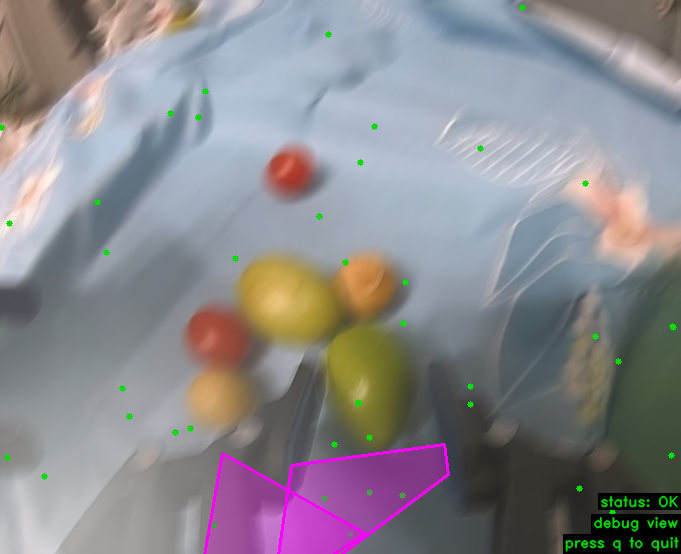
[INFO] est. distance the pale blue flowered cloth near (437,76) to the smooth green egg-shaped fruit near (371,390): 10.8 inches
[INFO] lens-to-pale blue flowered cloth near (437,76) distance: 10.3 inches
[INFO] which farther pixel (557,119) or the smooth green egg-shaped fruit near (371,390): pixel (557,119)
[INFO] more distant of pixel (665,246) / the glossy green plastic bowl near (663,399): pixel (665,246)
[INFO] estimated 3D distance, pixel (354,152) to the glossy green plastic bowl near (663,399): 7.8 inches
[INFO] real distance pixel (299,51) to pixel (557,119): 8.9 inches
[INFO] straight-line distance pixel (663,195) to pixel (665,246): 4.3 inches
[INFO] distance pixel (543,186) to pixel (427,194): 2.6 inches
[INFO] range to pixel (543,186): 6.5 inches
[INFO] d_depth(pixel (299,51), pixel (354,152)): 2.0 inches
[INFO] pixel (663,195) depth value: 6.9 inches
